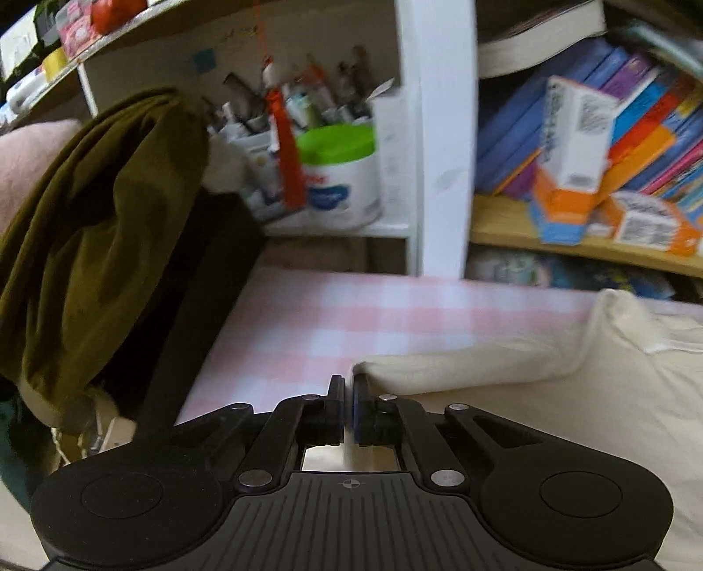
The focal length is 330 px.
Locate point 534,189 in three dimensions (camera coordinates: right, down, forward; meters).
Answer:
(0.168, -0.105, 0.258)

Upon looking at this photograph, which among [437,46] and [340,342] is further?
[340,342]

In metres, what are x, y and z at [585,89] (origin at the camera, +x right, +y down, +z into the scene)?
(0.164, -0.151, 0.150)

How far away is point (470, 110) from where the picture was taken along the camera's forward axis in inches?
7.08

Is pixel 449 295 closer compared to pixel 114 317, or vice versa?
pixel 114 317

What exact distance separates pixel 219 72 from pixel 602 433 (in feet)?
2.172

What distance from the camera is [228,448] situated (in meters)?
0.071

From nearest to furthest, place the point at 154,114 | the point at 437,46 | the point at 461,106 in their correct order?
the point at 154,114 < the point at 437,46 < the point at 461,106

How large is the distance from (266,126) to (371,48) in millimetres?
178

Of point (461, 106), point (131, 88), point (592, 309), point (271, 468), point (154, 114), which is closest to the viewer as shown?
point (271, 468)

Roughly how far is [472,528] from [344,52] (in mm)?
489

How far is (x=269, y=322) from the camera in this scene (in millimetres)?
277

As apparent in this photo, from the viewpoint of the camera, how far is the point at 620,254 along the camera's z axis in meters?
0.242

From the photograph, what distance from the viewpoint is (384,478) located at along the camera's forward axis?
60 mm

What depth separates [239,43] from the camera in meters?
0.379

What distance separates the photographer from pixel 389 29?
1.033ft

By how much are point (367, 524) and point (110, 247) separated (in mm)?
173

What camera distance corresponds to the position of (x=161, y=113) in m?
0.130

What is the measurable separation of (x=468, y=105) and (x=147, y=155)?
0.639 feet

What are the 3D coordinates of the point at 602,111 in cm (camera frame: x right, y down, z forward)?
(18.3, -14.1, 15.7)

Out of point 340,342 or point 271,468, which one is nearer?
point 271,468

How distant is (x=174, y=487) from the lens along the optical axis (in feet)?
0.167

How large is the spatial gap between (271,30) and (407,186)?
356 mm
